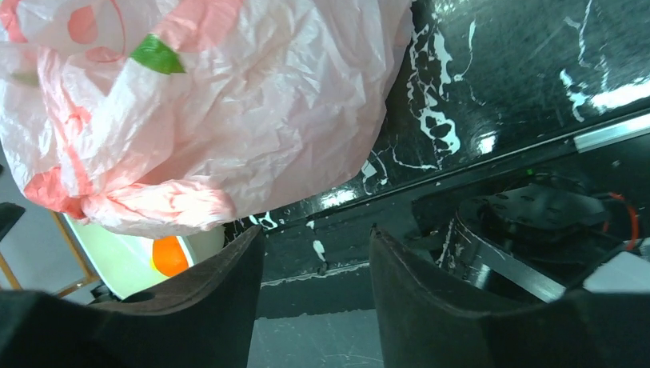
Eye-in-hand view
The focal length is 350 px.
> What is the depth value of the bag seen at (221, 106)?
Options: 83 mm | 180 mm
180 mm
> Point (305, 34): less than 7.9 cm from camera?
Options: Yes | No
No
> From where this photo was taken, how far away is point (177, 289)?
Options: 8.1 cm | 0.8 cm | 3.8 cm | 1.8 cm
8.1 cm
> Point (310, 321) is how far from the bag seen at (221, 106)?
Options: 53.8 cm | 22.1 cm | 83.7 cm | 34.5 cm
34.5 cm
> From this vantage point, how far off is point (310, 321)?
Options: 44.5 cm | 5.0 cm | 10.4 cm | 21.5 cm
44.5 cm
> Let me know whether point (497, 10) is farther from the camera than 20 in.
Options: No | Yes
No
